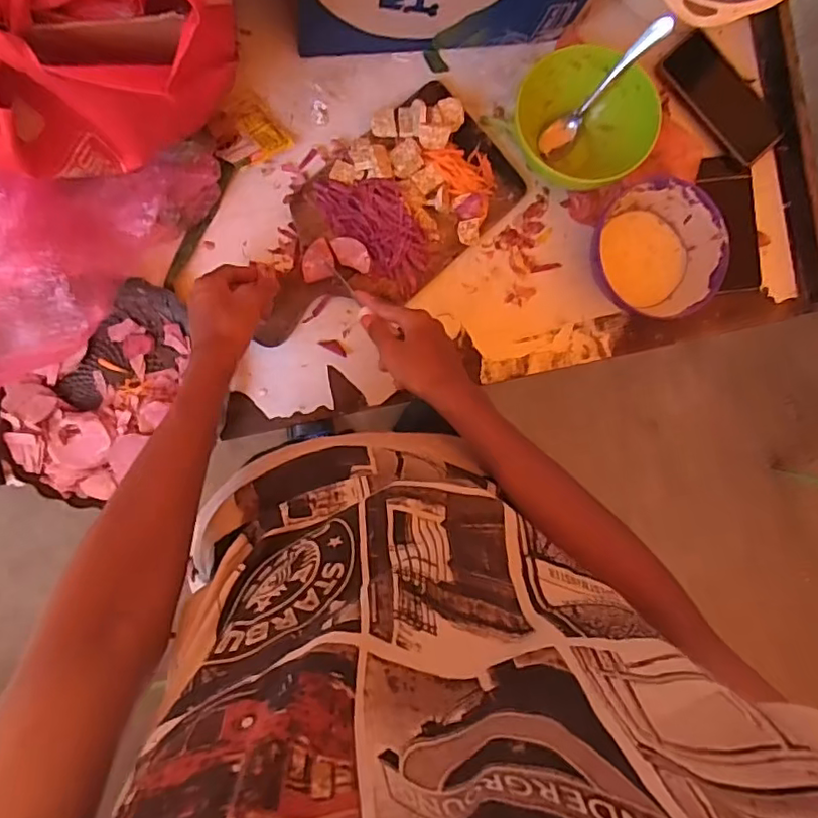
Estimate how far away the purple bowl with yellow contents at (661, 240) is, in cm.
68.0
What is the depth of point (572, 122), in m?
0.637
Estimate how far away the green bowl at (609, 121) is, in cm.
65.5
